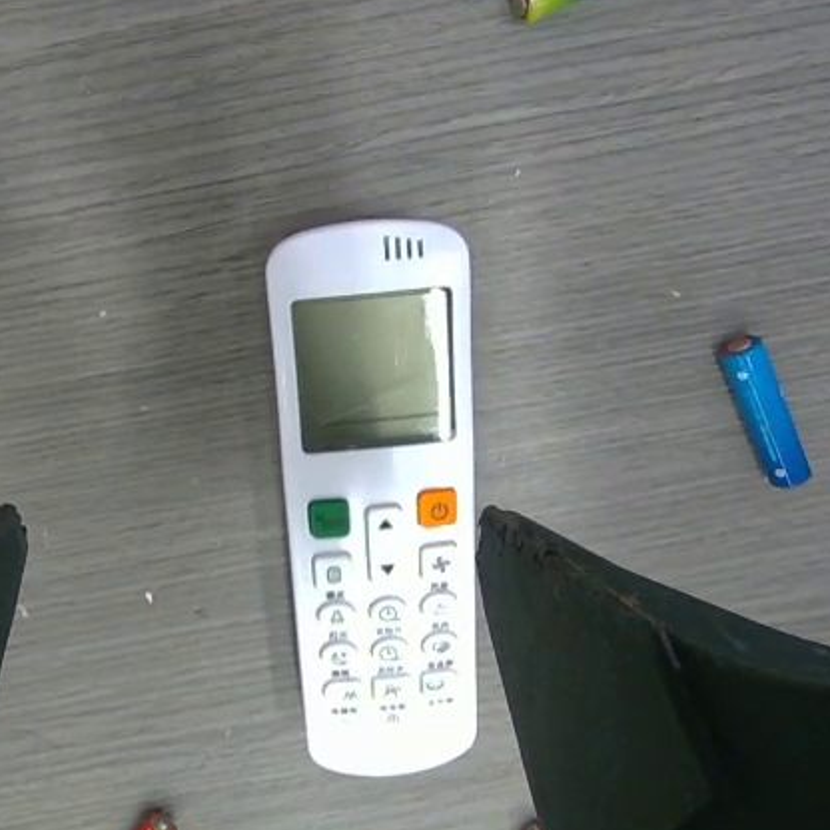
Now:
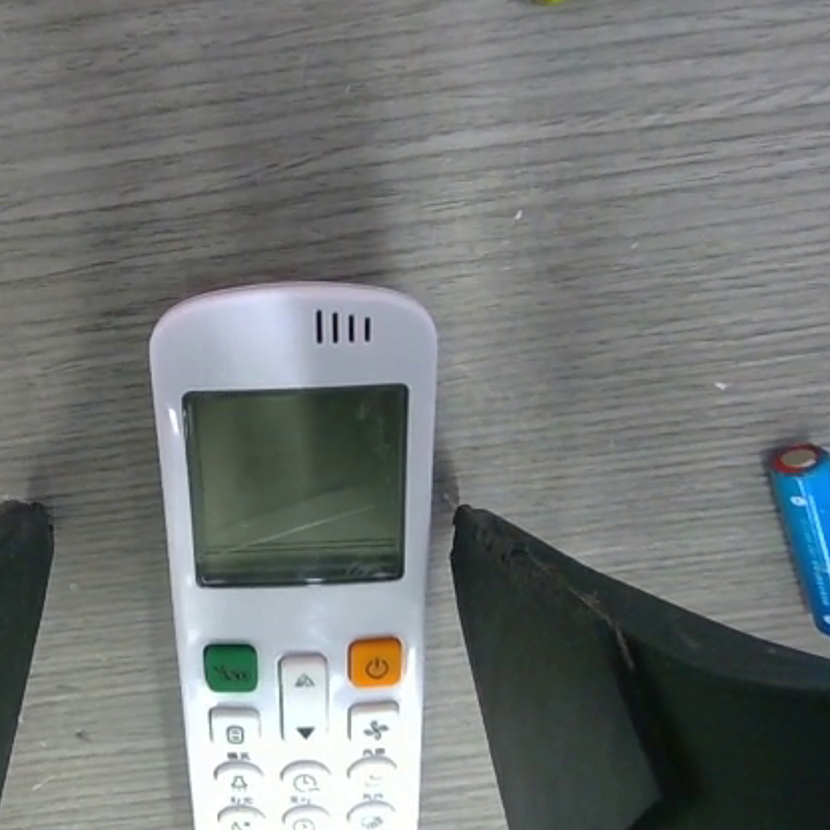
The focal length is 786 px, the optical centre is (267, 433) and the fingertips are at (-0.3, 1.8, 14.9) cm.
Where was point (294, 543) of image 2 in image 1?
[373, 414]
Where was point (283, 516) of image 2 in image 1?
[365, 393]
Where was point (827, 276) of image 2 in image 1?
[744, 206]
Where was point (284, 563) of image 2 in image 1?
[366, 431]
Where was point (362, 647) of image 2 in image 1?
[427, 495]
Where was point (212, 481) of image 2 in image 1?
[312, 369]
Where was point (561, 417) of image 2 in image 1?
[560, 324]
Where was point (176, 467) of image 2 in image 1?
[286, 359]
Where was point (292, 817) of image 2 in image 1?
[378, 646]
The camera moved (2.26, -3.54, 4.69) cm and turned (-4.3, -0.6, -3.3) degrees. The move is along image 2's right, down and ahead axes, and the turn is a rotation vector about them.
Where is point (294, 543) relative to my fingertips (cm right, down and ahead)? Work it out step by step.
In image 1: (373, 414)
Lens distortion: small
Without the rotation = (373, 414) rotated by (4.3, 0.6, 3.3) degrees = (385, 361)
Disparity in y = 361 - 543 = -182 px
Pixels from centre = 361 - 433 = -72 px
Depth = (focal length * move down - pixels from centre * move ahead) / disparity = (786 * (-3.54) - (-72) * 4.69) / (-182) = (-2782.44 - (-337.68)) / (-182) = -2444.76 / (-182) = 13.4 cm
Right of the camera = (x - centre x) * depth / focal length = (294 - 267) * 13.4 / 786 = 0.5 cm
Down from the camera = (y - centre y) * depth / focal length = (543 - 433) * 13.4 / 786 = 1.9 cm
From the fingertips = (right, down, depth) - fingertips = (0.5, 1.9, 13.4) - (-0.3, 1.8, 14.9) = (0.8, 0.1, -1.5) cm
Between the fingers? maybe
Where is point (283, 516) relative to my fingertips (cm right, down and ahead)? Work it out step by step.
In image 1: (365, 393)
Lens distortion: small
Without the rotation = (365, 393) rotated by (4.3, 0.6, 3.3) degrees = (378, 339)
Disparity in y = 339 - 516 = -177 px
Pixels from centre = 339 - 433 = -94 px
Depth = (focal length * move down - pixels from centre * move ahead) / disparity = (786 * (-3.54) - (-94) * 4.69) / (-177) = (-2782.44 - (-440.86)) / (-177) = -2341.58 / (-177) = 13.2 cm
Right of the camera = (x - centre x) * depth / focal length = (283 - 267) * 13.2 / 786 = 0.3 cm
Down from the camera = (y - centre y) * depth / focal length = (516 - 433) * 13.2 / 786 = 1.4 cm
From the fingertips = (right, down, depth) - fingertips = (0.3, 1.4, 13.2) - (-0.3, 1.8, 14.9) = (0.6, -0.4, -1.7) cm
Between the fingers? maybe
